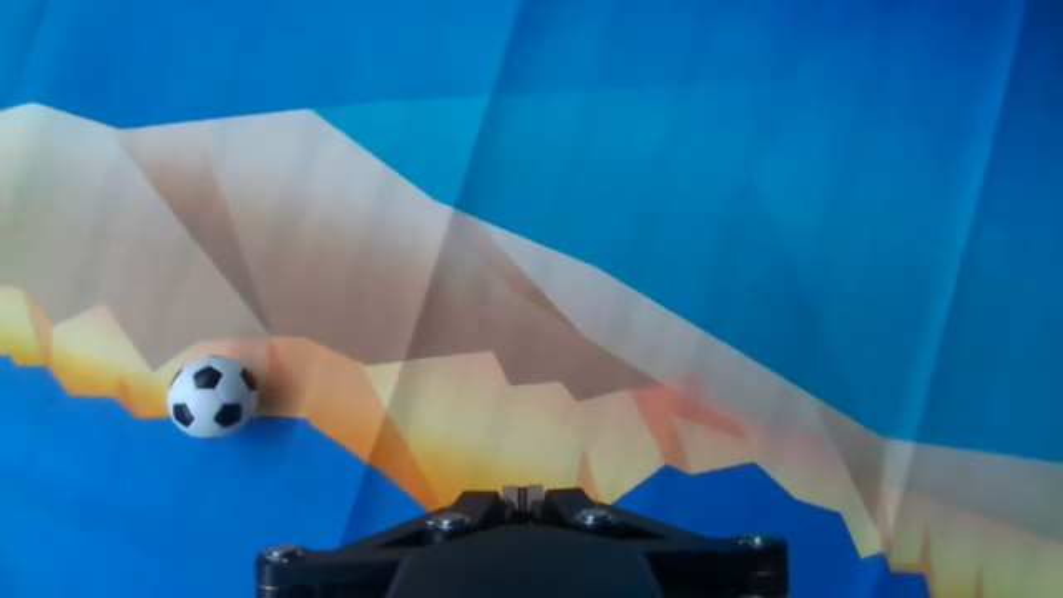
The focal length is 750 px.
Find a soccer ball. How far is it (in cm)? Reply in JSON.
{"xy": [211, 396], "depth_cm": 31.1}
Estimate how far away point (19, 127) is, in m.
0.353
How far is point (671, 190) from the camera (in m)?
0.346
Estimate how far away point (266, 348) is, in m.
0.345
